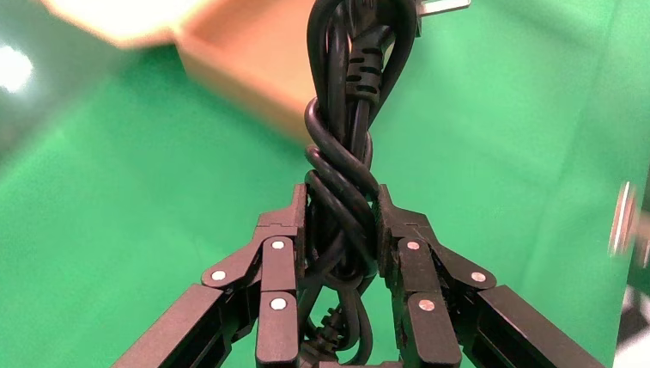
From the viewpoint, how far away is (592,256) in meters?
0.403

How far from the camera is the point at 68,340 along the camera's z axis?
0.979ft

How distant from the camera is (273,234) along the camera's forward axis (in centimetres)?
12.5

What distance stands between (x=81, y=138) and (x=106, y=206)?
0.266 ft

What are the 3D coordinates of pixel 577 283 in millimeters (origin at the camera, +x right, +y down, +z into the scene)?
(264, 104, 388)

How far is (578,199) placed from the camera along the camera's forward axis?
429mm

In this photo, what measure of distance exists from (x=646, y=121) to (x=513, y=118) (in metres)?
0.189

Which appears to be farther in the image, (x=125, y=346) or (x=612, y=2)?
(x=612, y=2)

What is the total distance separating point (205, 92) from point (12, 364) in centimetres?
29.8

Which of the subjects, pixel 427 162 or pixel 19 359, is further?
pixel 427 162

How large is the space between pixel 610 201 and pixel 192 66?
49.1cm

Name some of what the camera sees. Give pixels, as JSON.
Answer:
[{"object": "power cord", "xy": [344, 131]}]

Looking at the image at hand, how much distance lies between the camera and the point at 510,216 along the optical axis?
409 millimetres

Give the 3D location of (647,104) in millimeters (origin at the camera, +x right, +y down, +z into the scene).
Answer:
(431, -106, 504)

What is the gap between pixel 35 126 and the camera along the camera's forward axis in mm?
366

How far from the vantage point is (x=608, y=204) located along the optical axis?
17.04 inches

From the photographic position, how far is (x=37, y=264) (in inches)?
12.51

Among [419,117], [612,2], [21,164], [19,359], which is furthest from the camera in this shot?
[612,2]
